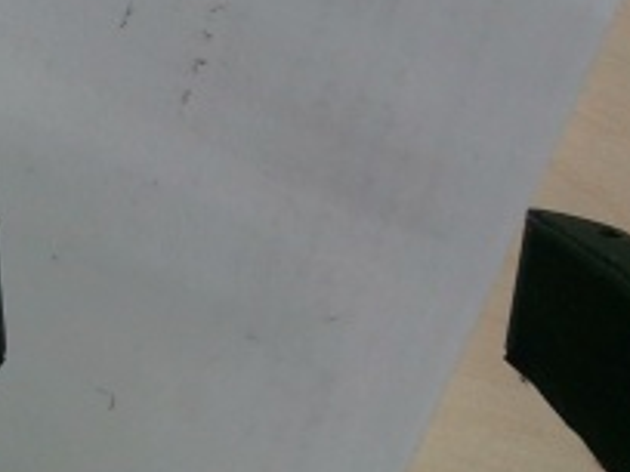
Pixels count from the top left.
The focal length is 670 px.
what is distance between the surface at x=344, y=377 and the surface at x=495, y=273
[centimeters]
6.0 cm
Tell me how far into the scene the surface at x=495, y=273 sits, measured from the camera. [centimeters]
23.4 cm
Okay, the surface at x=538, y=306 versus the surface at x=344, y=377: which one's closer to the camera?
the surface at x=538, y=306
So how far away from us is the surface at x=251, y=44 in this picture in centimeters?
21.2 cm
